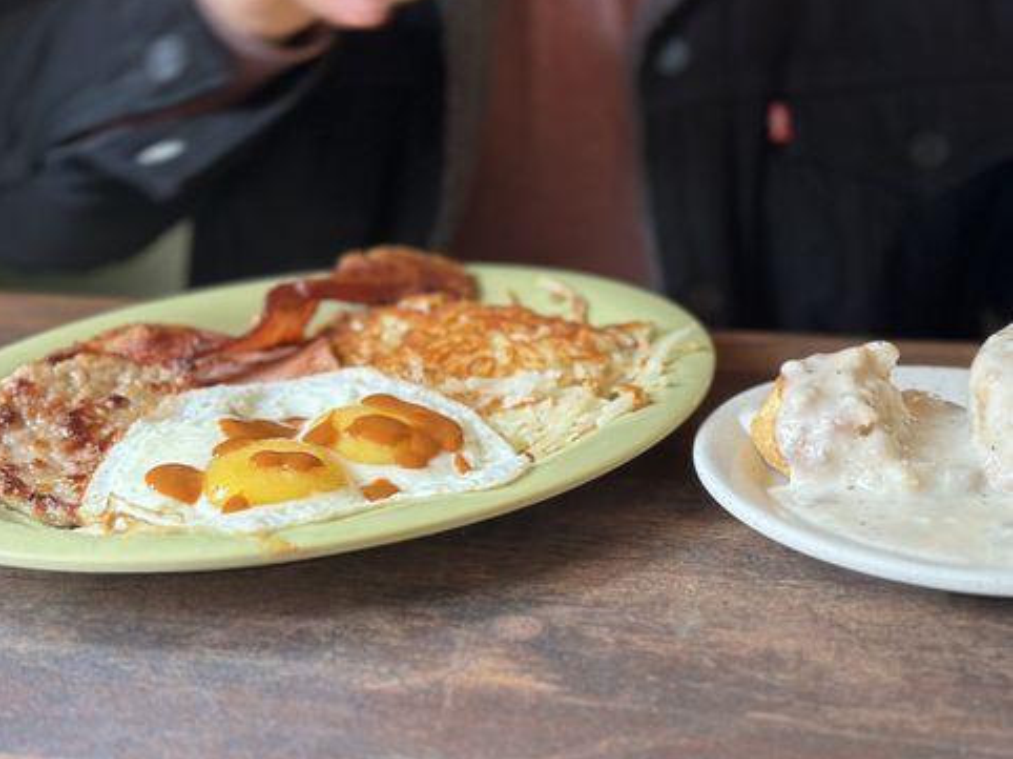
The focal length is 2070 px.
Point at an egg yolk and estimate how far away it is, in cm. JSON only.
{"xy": [387, 432], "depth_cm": 64.6}
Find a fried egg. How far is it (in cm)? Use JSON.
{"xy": [295, 453], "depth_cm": 63.4}
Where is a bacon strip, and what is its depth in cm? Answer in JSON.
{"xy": [352, 289], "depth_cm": 81.0}
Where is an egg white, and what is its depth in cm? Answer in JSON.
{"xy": [282, 402], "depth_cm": 70.4}
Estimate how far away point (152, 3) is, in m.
1.01
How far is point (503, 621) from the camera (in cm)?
60.5
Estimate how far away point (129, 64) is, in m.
1.02
